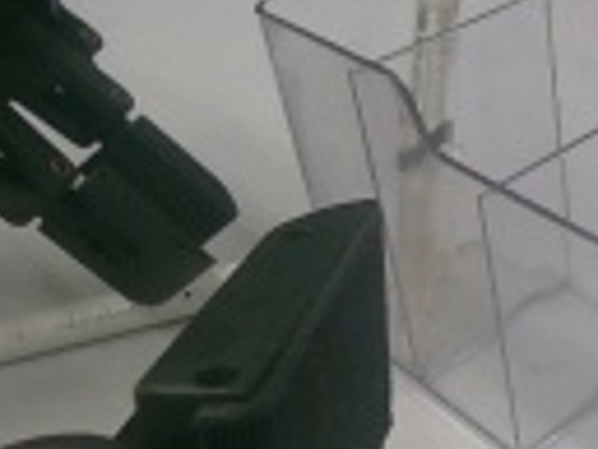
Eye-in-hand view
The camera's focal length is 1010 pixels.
<question>Any idea how far the surface at <521, 131> is from the surface at <6, 307>?</question>
<answer>18.2 cm.</answer>
<question>The surface at <521, 131> vs the surface at <6, 307>: is the first one farther from the camera?</question>
<answer>No.</answer>
<question>Please tell me the depth of the surface at <39, 381> as seen from the camera.</question>
<answer>32.0 cm.</answer>
<question>What's the z-distance of the surface at <136, 25> from the camera?</question>
<answer>53.4 cm.</answer>
<question>depth of the surface at <248, 215></question>
<answer>37.1 cm.</answer>
<question>In this image, which is closer: the surface at <377, 178> or the surface at <39, 423>?</question>
<answer>The surface at <377, 178>.</answer>
<question>Measure the straight-line distance from the surface at <248, 215> to the surface at <39, 423>.</question>
<answer>10.3 cm.</answer>
